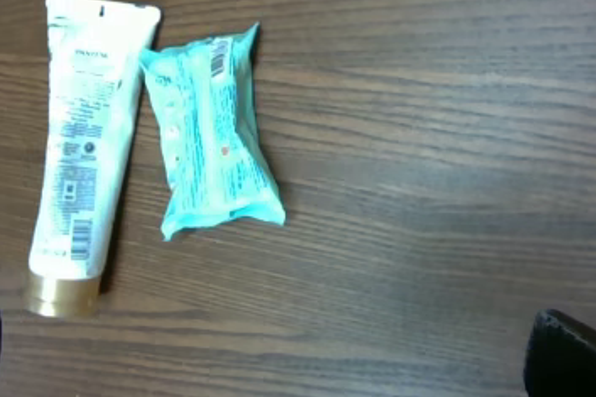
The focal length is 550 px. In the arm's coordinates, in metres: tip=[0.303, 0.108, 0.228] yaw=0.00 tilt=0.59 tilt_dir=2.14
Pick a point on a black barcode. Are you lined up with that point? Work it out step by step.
Black barcode: pixel (81, 225)
Going straight down, the gripper lands at: (401, 219)
Gap right in the image ≈ -0.193 m
Gap up in the image ≈ -0.007 m
Image right, in the arm's axes = (cos(yaw), sin(yaw)) = (cos(0.00), sin(0.00)) = (1.000, 0.000)
Image up, in the arm's axes = (-sin(yaw), cos(yaw)) = (0.000, 1.000)
Move = gap right × image right + gap up × image up = -0.193 × (1.000, 0.000) + (-0.007) × (0.000, 1.000) = (-0.193, -0.007) m
Target = tip + move = (0.303, 0.108) + (-0.193, -0.007) = (0.110, 0.101) m
Length of the move = √((-0.193)² + (-0.007)²) = 0.193 m
Lined up (within 0.02 m)? 0.193 ≥ 0.02, so no
